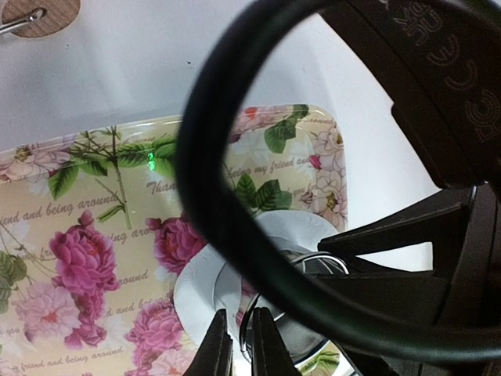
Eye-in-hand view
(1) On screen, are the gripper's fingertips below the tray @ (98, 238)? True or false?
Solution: True.
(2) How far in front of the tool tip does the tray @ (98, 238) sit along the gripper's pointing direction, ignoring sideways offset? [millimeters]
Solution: 20 millimeters.
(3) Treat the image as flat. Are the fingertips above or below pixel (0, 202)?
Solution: Below.
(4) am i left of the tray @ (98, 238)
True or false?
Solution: False.
